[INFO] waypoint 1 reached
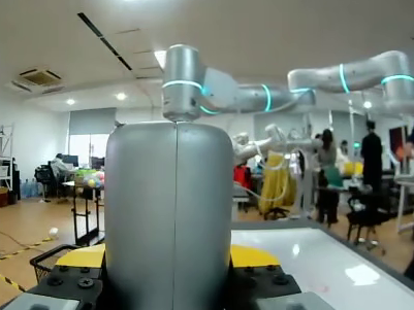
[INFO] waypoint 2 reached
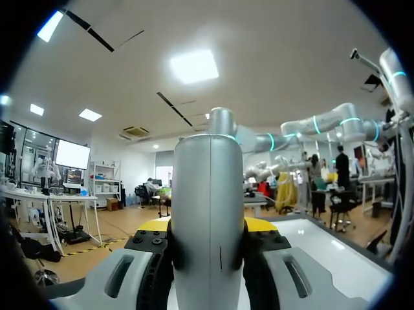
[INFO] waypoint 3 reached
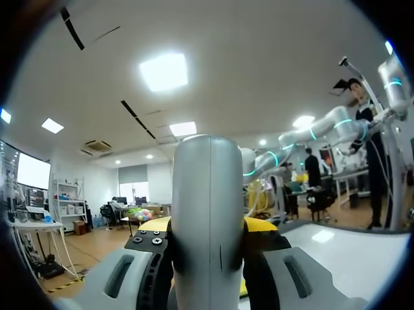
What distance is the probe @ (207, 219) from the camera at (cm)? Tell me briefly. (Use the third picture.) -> That's 7 cm.
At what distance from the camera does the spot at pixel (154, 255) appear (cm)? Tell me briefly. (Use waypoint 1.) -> 7 cm or so.
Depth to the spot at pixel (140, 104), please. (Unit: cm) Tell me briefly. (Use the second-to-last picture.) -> The depth is 249 cm.
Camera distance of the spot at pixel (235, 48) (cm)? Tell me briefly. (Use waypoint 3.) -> Depth: 133 cm.
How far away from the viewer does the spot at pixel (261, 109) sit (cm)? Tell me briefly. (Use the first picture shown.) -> The spot at pixel (261, 109) sits about 69 cm away.
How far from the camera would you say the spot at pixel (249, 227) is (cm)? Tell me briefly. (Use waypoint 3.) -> That's 8 cm.
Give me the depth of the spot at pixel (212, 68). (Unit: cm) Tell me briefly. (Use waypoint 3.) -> I'd estimate 164 cm.
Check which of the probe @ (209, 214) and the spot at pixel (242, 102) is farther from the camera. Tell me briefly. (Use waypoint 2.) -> Farther: the spot at pixel (242, 102)
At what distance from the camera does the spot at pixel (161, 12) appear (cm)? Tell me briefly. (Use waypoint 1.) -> It's roughly 203 cm from the lens.
